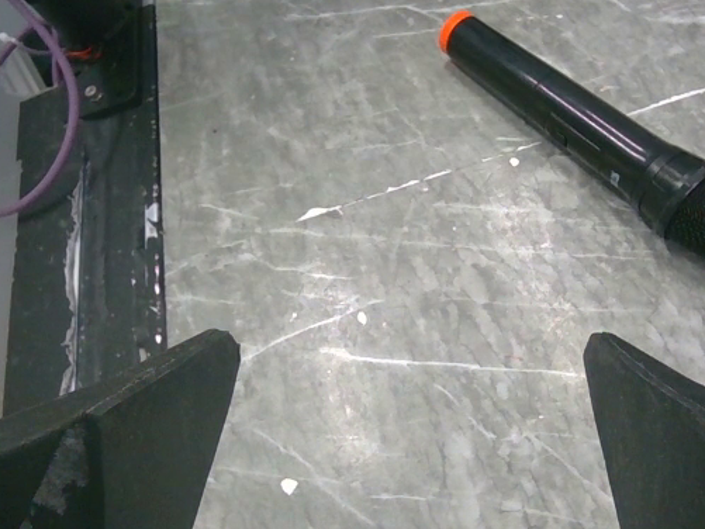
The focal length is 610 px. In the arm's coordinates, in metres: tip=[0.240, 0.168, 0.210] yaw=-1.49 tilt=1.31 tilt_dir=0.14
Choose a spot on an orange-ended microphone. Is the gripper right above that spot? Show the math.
Orange-ended microphone: pixel (595, 125)
Where the gripper would land: (497, 460)
Gap right in the picture ≈ 0.070 m
Gap up in the picture ≈ 0.184 m
Picture right, in the arm's axes = (cos(yaw), sin(yaw)) = (cos(-1.49), sin(-1.49)) = (0.081, -0.997)
Picture up, in the arm's axes = (-sin(yaw), cos(yaw)) = (0.997, 0.081)
Move = gap right · picture right + gap up · picture up = 0.070 · (0.081, -0.997) + 0.184 · (0.997, 0.081) = (0.189, -0.055) m
Goal = tip + move = (0.240, 0.168) + (0.189, -0.055) = (0.429, 0.113) m
Distance to move = √(0.189² + (-0.055)²) = 0.197 m
Lined up (within 0.02 m)? 0.197 ≥ 0.02, so no
